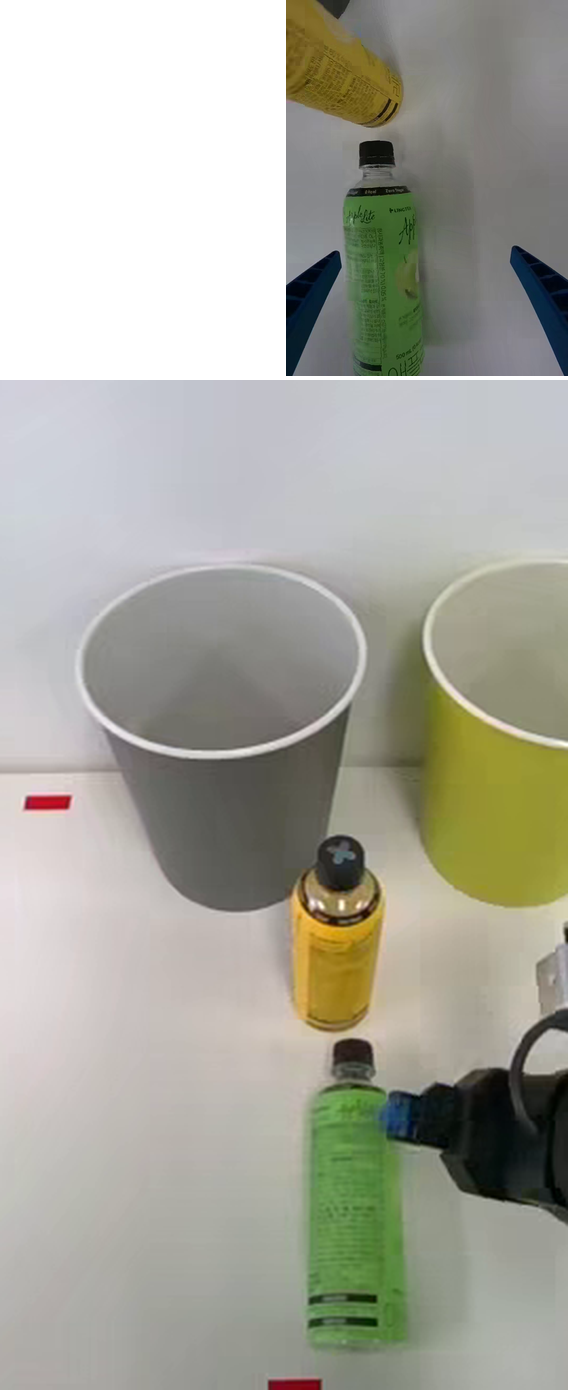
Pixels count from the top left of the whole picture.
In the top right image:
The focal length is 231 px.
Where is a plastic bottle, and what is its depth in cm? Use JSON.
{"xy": [384, 270], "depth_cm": 17.8}
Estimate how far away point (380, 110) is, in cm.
20.5
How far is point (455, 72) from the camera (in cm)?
21.2
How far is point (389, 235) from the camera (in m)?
0.179
